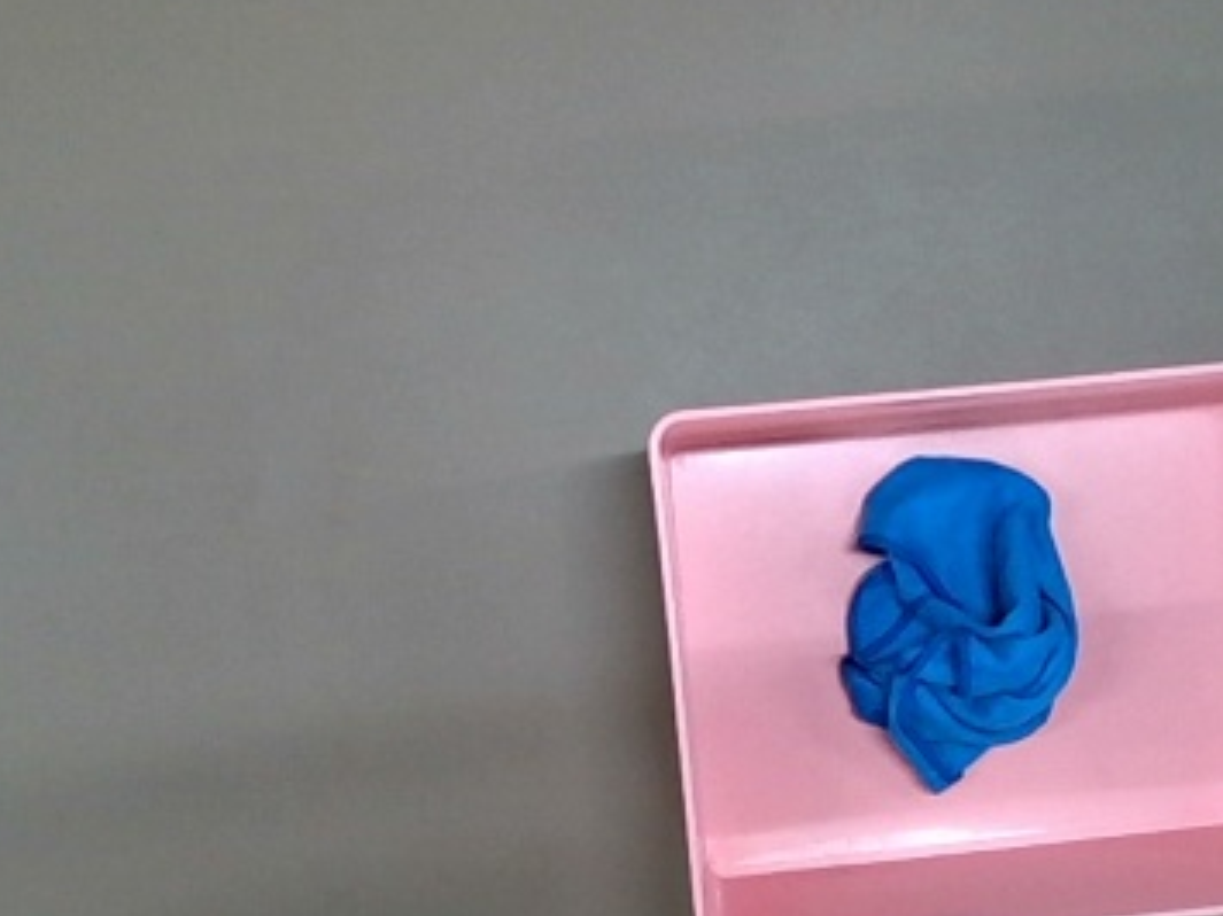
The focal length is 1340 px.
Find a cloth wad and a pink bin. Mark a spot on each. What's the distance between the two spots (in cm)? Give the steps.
Cloth wad: at (956, 618), depth ≈ 62.6 cm
Pink bin: at (1173, 635), depth ≈ 66.5 cm
Difference across the image ≈ 11.8 cm
Depth difference = 66.5 - 62.6 = 3.9 cm
Total distance = √(difference across the image² + depth difference²) = √(11.8² + 3.9²) = 12.4 cm
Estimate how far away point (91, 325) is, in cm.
63.6
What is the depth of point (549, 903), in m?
0.672
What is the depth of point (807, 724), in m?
0.666
